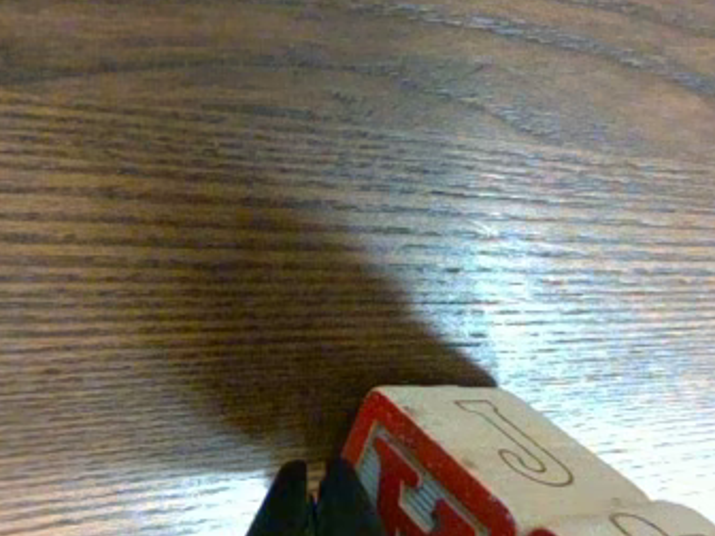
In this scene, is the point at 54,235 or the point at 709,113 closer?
the point at 54,235

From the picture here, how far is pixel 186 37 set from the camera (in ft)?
0.245

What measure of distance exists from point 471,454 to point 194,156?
50mm

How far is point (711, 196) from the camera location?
0.123 meters

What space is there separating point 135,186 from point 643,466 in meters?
0.120

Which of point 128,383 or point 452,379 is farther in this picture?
point 452,379

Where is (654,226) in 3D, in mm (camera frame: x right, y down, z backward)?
(50, -7, -119)

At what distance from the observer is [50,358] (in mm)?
82

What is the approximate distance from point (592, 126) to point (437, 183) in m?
0.027

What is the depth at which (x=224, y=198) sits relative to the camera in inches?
3.31

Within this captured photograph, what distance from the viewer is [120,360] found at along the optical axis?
0.282ft

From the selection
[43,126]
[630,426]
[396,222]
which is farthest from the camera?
[630,426]

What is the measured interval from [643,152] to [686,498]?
8.9 centimetres

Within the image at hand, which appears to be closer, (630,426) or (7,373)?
(7,373)

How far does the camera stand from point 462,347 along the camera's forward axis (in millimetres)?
111

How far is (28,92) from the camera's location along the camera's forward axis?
70mm

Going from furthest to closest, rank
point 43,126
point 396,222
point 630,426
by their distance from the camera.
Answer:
point 630,426, point 396,222, point 43,126

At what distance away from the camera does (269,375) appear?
0.318 feet

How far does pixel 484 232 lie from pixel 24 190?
63mm

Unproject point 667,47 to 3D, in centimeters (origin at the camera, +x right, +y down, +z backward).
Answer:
(4.7, -3.3, -10.5)

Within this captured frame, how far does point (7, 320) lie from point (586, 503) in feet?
0.232

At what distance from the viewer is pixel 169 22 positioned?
0.073 meters

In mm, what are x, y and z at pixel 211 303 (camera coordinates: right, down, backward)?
(-19, 4, -89)
